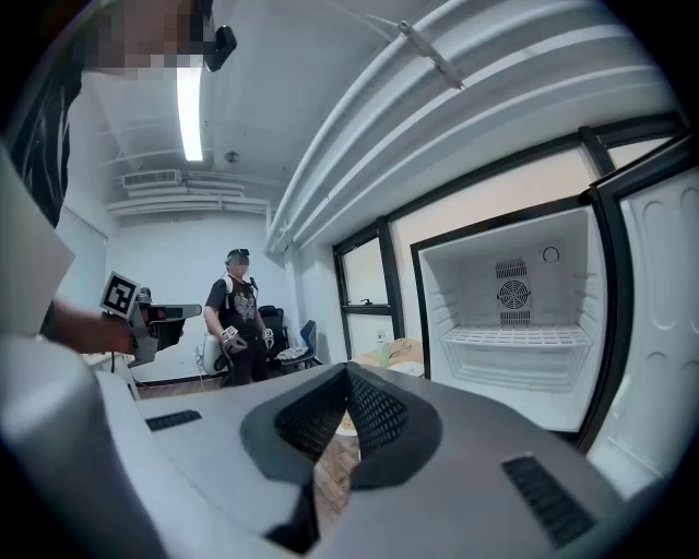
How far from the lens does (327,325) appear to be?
2054mm

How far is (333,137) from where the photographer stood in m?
0.749

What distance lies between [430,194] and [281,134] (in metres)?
1.872

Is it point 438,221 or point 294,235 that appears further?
point 294,235

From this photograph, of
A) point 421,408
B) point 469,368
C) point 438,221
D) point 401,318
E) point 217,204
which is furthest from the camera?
point 217,204

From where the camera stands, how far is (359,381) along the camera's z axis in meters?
0.088

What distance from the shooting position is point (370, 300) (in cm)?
178.4

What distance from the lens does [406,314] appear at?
4.684ft

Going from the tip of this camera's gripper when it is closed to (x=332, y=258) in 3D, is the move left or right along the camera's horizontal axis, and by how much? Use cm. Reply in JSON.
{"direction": "left", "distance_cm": 22.4}

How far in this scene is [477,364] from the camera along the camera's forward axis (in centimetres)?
43.8

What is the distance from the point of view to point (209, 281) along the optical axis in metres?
2.007

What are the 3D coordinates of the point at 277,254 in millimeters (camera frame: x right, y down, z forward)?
(-1227, -486, 2676)

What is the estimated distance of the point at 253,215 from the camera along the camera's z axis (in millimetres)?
2465

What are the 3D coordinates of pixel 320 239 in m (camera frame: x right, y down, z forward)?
(-0.365, -0.548, 2.016)

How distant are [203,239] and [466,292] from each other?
121.76 inches

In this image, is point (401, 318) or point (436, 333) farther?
point (401, 318)

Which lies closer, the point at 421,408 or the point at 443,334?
the point at 421,408

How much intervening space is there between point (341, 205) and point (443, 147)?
100.8 centimetres

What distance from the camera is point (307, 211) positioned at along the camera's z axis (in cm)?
157.8

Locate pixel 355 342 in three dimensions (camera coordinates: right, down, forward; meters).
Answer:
(0.075, 0.762, 2.063)

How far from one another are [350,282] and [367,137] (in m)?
1.552

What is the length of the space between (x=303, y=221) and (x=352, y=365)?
6.180 feet

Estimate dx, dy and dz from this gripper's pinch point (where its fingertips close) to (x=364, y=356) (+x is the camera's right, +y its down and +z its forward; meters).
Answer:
(0.090, 0.366, 0.792)

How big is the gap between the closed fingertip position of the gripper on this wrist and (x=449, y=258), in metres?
0.460

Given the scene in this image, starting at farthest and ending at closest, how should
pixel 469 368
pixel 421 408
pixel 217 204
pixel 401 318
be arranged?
1. pixel 217 204
2. pixel 401 318
3. pixel 469 368
4. pixel 421 408

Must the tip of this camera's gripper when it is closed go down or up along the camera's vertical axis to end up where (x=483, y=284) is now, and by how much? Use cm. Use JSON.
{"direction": "up", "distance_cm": 5.0}

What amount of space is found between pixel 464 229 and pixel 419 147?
928mm
